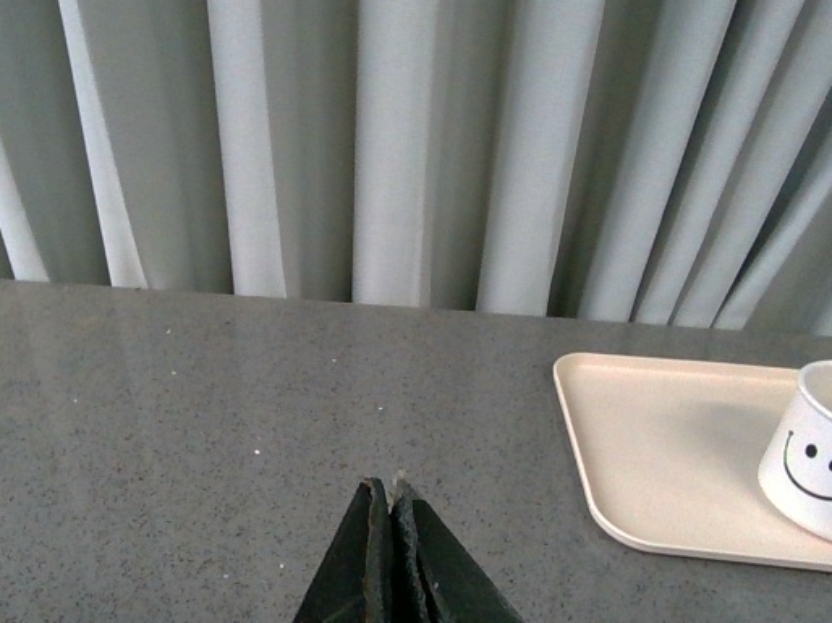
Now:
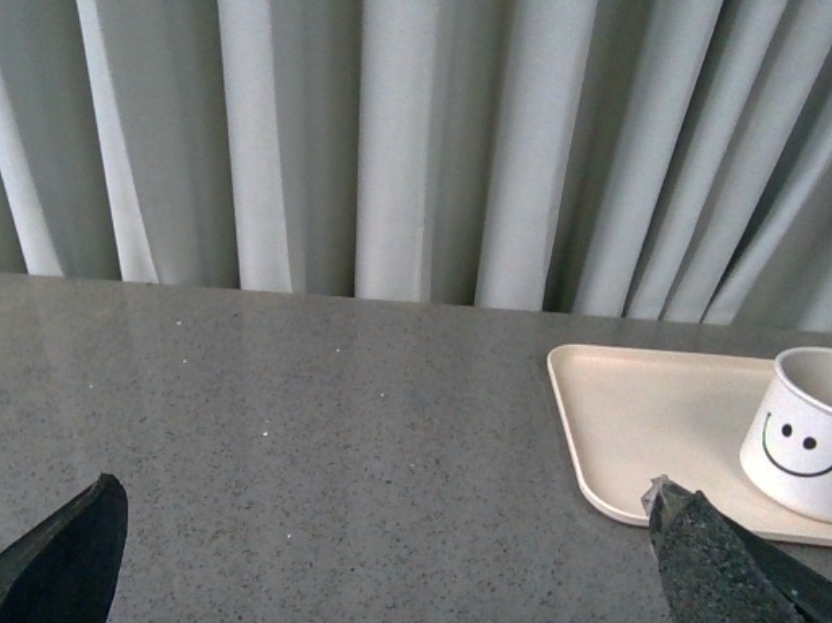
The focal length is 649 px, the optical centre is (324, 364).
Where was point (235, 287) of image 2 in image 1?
[228, 291]
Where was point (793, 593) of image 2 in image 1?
on the gripper
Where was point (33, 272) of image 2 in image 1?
[18, 277]
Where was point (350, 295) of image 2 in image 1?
[347, 299]
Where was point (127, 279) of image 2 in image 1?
[115, 283]
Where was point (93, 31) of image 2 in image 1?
[74, 27]
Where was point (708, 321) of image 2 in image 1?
[719, 325]
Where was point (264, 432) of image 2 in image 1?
[256, 451]
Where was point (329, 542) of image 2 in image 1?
hidden
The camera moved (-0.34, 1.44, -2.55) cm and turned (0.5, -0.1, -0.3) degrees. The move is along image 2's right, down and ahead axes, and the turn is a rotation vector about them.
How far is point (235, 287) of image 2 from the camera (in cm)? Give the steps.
In image 1: (228, 291)
Lens distortion: small
Corrected for the turn = (228, 291) rotated by (-0.5, 0.1, 0.3) degrees = (230, 296)
Parallax in y = 296 − 287 = 9 px, too small to triangulate
Depth ≈ 75.0 cm
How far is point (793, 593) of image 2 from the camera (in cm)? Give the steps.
In image 1: it moves with the camera, so can't triangulate
Depth ≈ 7.3 cm
